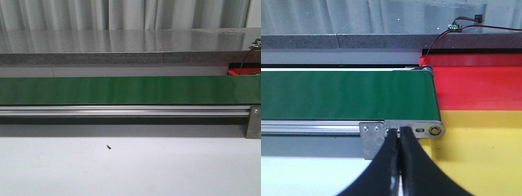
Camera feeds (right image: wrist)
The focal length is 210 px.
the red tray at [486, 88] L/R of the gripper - right
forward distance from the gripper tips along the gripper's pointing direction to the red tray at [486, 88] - 335 mm
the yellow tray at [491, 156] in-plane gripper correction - 130 mm to the right, then 131 mm down
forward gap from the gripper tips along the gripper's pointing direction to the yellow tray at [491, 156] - 154 mm
